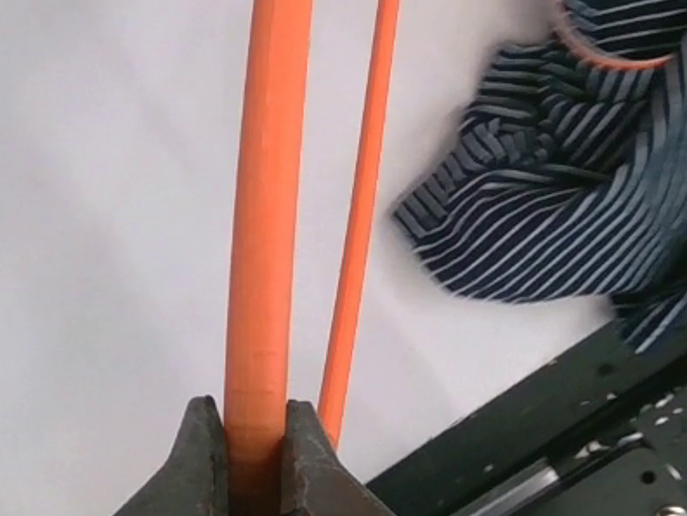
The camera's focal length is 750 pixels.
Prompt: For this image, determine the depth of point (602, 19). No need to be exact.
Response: Approx. 33 cm.

